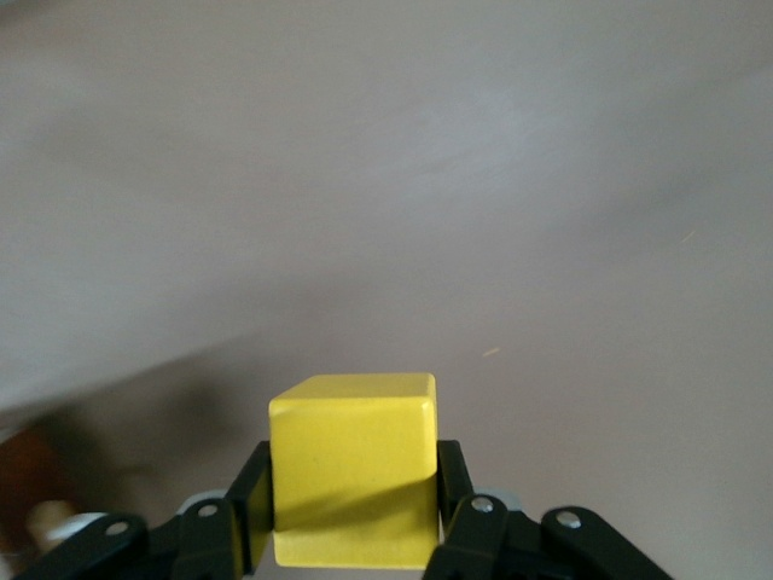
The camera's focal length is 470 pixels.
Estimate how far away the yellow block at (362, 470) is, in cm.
13.7
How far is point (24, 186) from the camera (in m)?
0.44
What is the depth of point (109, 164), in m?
0.45
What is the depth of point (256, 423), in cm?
49.3
